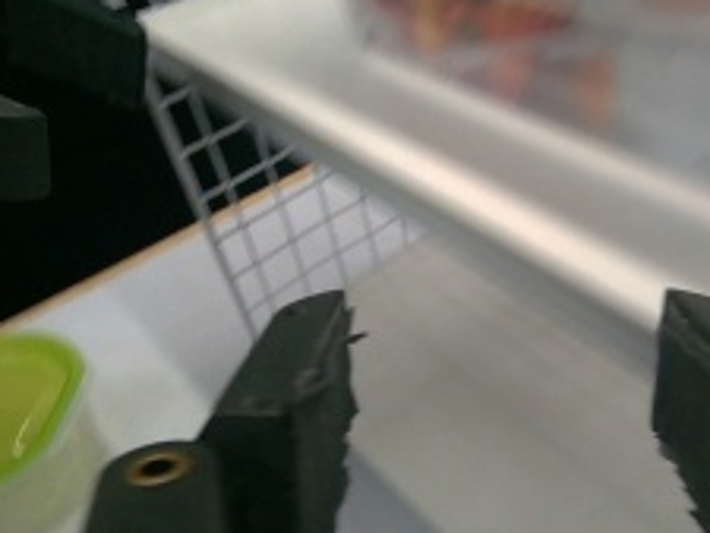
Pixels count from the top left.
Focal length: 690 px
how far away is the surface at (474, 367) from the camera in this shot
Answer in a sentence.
Seen from the camera, the surface at (474, 367) lies at a depth of 366 millimeters.

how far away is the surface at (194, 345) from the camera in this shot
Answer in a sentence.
Seen from the camera, the surface at (194, 345) lies at a depth of 443 millimeters.

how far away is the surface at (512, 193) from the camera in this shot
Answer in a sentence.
Seen from the camera, the surface at (512, 193) lies at a depth of 164 millimeters.

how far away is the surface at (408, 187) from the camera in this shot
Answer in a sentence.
Seen from the camera, the surface at (408, 187) lies at a depth of 164 millimeters.

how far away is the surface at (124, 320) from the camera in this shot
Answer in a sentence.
Seen from the camera, the surface at (124, 320) lies at a depth of 475 millimeters.

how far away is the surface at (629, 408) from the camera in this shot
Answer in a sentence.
Seen from the camera, the surface at (629, 408) lies at a depth of 325 millimeters.

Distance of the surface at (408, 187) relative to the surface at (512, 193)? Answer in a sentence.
Between the surface at (512, 193) and the surface at (408, 187), the distance is 25 millimeters.

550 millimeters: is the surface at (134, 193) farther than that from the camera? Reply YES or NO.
YES.

